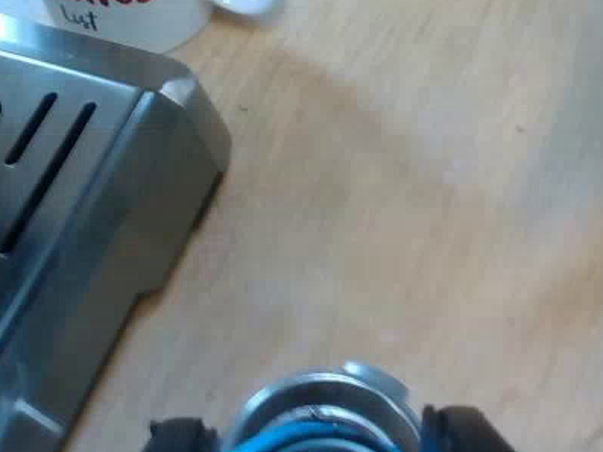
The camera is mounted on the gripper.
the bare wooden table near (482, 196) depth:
36.9 cm.
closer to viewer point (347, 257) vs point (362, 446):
Point (362, 446).
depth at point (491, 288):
34.5 cm.
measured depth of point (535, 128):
38.5 cm.
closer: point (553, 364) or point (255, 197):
Point (553, 364).
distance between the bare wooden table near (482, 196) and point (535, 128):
4.1 cm.
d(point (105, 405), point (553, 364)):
16.1 cm.
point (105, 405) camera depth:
33.0 cm.
